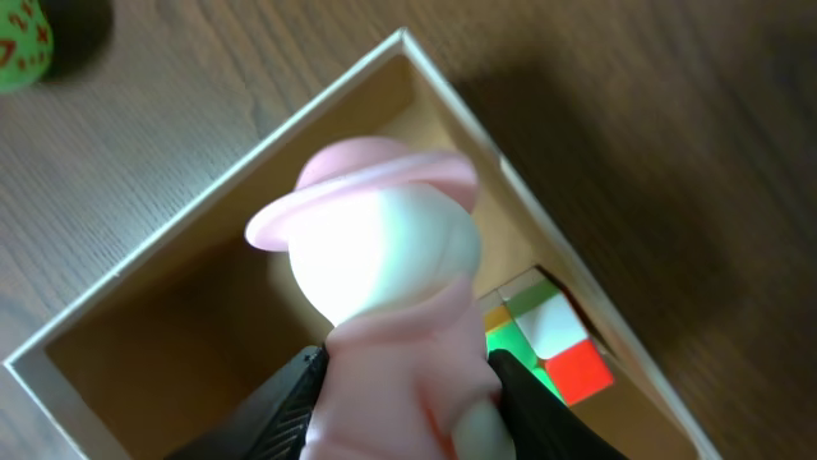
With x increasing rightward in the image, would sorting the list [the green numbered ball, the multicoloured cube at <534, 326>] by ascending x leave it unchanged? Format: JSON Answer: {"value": "yes"}
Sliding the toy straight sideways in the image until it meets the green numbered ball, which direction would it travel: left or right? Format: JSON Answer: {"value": "left"}
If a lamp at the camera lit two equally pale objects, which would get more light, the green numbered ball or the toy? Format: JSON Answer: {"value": "the toy"}
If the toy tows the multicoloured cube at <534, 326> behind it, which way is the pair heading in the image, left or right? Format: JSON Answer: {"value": "left"}
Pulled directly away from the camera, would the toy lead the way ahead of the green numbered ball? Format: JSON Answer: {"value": "no"}
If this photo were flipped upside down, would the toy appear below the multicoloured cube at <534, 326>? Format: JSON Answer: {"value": "yes"}
